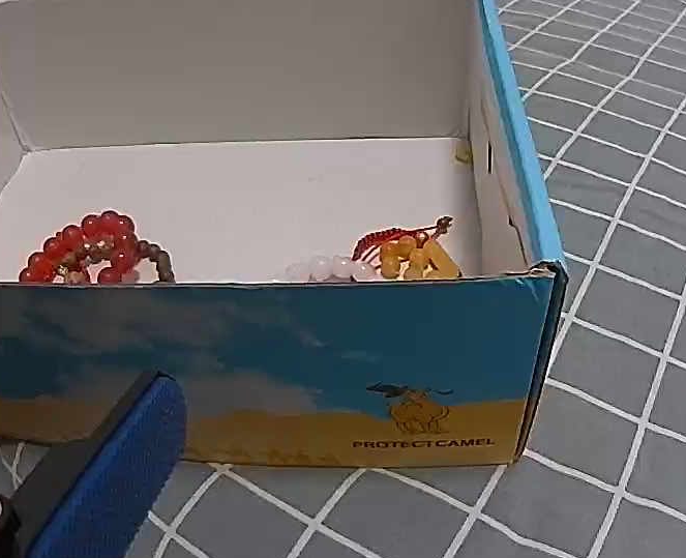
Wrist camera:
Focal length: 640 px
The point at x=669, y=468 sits 0.232 metres from the camera.
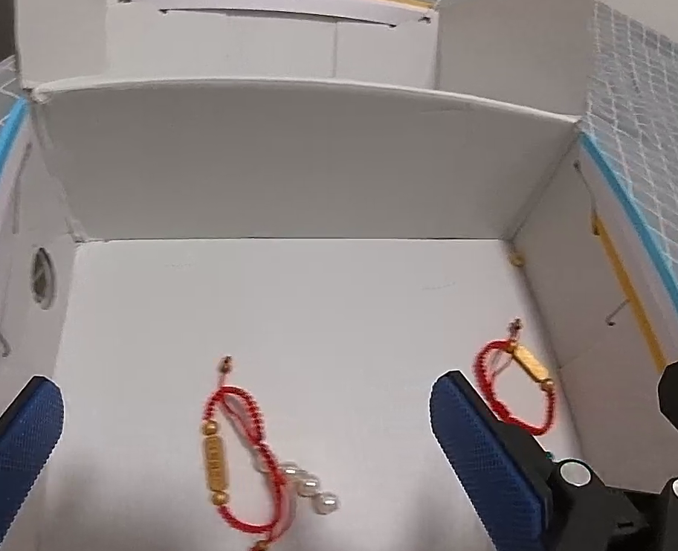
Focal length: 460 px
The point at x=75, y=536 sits 0.174 metres from the camera.
